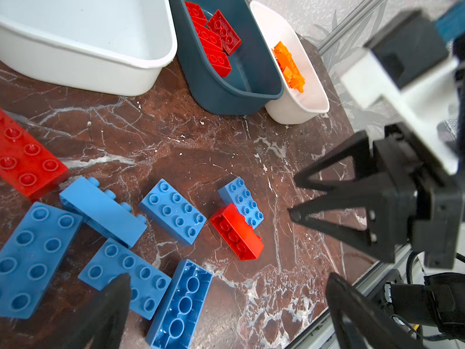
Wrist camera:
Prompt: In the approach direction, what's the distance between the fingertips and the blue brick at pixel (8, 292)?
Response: Still 1.7 cm.

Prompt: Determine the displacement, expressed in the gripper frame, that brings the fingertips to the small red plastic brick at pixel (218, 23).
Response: 1.2 cm to the left, 15.7 cm up and 37.3 cm forward in the gripper frame.

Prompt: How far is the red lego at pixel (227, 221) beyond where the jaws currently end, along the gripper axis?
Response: Looks like 11.7 cm.

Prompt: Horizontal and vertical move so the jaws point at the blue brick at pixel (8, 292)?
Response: 13.3 cm to the left and 2.7 cm down.

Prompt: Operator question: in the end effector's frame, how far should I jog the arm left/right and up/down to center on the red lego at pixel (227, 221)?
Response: Aligning the claw with the red lego at pixel (227, 221) in gripper coordinates takes 0.2 cm to the right and 5.9 cm down.

